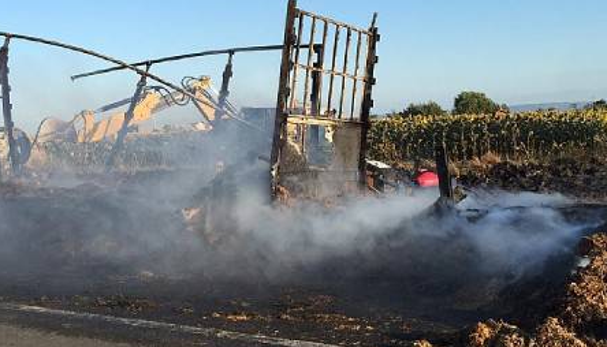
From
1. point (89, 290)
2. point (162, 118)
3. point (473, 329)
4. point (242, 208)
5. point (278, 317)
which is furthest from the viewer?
point (162, 118)

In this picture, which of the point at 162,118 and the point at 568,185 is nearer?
the point at 568,185

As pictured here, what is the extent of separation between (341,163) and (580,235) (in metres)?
4.63

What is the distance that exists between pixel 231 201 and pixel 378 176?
2627mm

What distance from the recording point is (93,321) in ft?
23.7

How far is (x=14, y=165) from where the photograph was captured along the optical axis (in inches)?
654

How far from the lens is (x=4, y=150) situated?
1718cm

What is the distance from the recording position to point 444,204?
29.9ft

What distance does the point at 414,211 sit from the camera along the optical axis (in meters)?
9.80

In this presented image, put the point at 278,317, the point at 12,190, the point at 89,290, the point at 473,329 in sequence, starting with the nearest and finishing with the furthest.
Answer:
the point at 473,329 → the point at 278,317 → the point at 89,290 → the point at 12,190

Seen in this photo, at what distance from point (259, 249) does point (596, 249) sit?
4606 millimetres

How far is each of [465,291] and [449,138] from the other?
16216mm

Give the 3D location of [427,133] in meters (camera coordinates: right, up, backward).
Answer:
(3.88, 1.26, -24.32)

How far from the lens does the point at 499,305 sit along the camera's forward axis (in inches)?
281

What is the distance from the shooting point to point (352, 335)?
6.43m

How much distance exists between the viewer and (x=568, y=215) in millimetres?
8037

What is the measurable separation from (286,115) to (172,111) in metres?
11.2

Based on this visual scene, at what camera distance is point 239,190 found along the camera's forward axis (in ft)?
35.4

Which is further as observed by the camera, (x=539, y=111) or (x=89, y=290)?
(x=539, y=111)

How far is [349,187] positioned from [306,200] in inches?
45.3

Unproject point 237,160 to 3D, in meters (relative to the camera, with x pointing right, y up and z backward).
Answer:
(-1.09, 0.21, -12.80)

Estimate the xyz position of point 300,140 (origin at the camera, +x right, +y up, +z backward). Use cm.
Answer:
(-5, 46, -1071)

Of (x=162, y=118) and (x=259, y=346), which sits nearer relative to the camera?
(x=259, y=346)
